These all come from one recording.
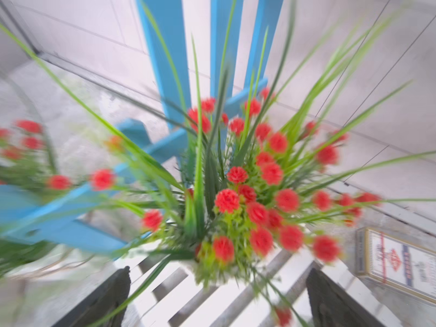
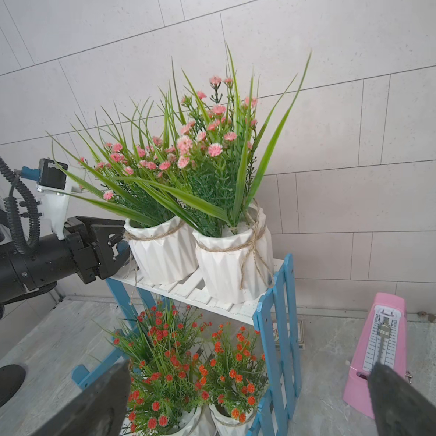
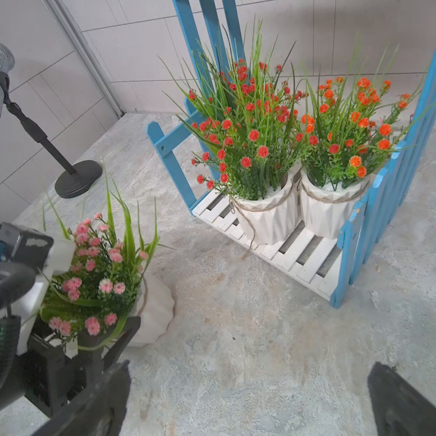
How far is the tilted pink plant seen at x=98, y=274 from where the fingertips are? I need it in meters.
0.250 m
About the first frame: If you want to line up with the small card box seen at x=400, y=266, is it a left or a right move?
Right
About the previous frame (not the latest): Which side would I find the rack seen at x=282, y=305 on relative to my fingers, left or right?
Right
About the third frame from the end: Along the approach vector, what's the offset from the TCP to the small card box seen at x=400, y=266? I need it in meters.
0.089 m
